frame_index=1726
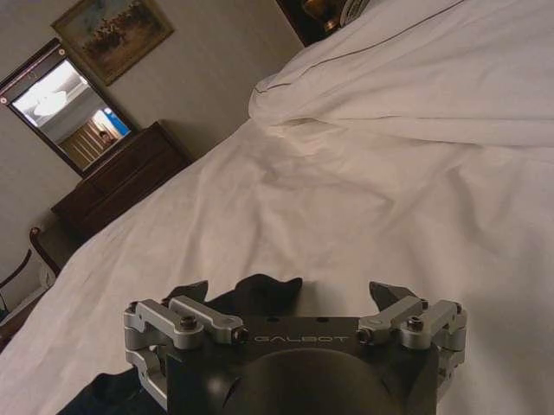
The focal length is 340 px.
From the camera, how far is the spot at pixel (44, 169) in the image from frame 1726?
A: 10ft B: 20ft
A

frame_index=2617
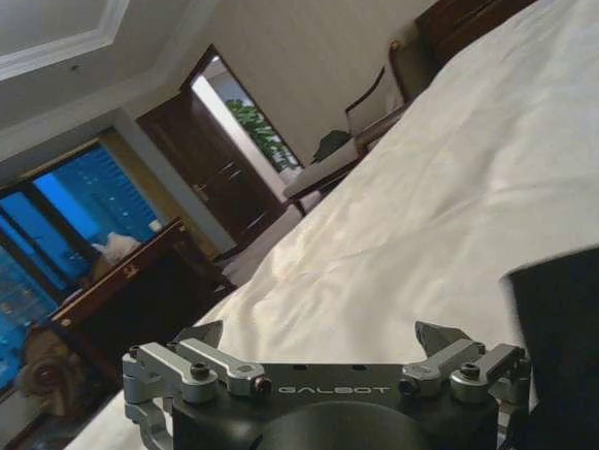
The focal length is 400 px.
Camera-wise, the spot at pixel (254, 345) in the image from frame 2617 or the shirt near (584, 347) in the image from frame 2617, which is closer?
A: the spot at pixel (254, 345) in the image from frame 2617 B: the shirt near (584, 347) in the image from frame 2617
B

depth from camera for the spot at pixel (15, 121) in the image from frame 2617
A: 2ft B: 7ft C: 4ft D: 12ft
D

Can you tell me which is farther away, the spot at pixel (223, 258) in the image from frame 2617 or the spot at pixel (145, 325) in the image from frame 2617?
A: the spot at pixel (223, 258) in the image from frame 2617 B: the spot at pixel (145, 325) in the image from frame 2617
A

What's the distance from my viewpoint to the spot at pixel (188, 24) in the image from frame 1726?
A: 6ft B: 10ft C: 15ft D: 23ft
B

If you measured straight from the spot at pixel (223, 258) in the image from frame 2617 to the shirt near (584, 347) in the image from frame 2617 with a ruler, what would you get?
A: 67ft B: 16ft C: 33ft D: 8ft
B

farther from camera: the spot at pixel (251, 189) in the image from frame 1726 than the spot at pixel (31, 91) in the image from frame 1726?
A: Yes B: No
B

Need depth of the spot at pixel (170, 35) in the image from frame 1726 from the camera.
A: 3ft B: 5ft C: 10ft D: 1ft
C

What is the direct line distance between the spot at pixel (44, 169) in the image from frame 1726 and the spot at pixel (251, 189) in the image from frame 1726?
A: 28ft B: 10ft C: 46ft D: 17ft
B

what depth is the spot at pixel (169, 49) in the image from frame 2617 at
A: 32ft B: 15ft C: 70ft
B

